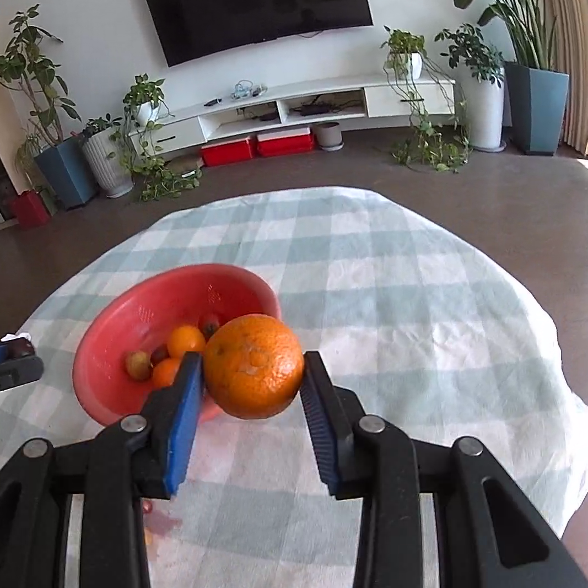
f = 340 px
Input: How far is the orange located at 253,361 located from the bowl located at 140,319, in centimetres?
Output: 27.9 cm.
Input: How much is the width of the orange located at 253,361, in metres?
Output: 0.034 m.
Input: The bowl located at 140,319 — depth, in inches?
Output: 14.0 in.
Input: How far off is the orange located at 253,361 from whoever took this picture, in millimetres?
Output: 106 mm.
